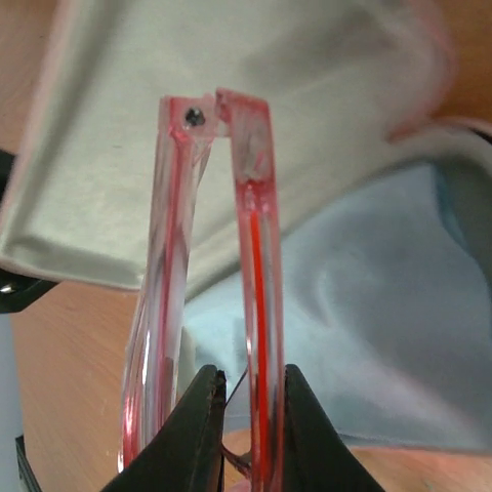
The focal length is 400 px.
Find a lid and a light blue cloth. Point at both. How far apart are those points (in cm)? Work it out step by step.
Lid: at (70, 226), depth ≈ 15.9 cm
Light blue cloth: at (391, 335), depth ≈ 10.4 cm
Gap across the image ≈ 11.2 cm
Depth gap = 15.9 − 10.4 = 5.5 cm
Straight-line distance = √(gap across the image² + depth gap²) = √(11.2² + 5.5²) = 12.5 cm
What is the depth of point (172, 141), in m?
0.090
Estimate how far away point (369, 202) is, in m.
0.104
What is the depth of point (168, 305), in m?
0.101
